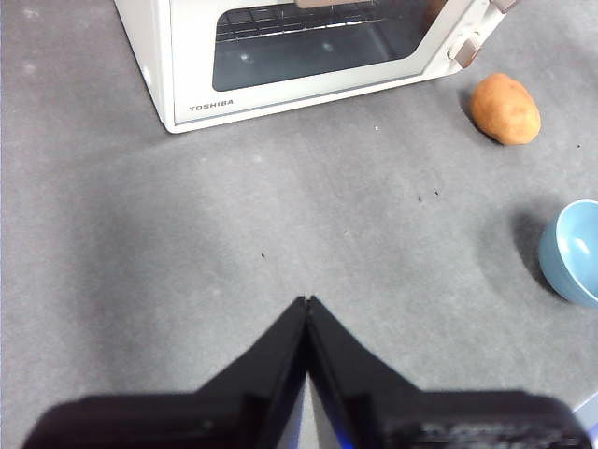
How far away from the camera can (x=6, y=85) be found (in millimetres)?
404

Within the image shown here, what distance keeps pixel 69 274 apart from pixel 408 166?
35.8 centimetres

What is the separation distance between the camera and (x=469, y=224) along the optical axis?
18.84 inches

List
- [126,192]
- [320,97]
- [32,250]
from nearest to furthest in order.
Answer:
[32,250], [126,192], [320,97]

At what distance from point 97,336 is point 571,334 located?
46.6 centimetres

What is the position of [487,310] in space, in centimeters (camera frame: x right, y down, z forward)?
(18.8, 8.8, 44.2)

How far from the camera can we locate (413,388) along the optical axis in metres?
0.079

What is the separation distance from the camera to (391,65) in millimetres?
466

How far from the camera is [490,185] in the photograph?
51.0 cm

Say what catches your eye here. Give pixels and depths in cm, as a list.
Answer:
- potato [505, 109]: 50.6 cm
- oven [308, 48]: 48.5 cm

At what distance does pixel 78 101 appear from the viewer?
41.7cm

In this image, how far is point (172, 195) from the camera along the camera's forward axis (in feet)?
1.322

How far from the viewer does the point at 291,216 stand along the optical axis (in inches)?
16.76

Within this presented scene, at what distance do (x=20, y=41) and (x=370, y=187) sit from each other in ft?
1.272

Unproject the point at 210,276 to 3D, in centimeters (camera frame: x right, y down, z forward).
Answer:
(-8.6, 4.6, 38.2)

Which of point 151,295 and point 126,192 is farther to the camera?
point 126,192

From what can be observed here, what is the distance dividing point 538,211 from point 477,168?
89 mm

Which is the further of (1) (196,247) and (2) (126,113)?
(2) (126,113)
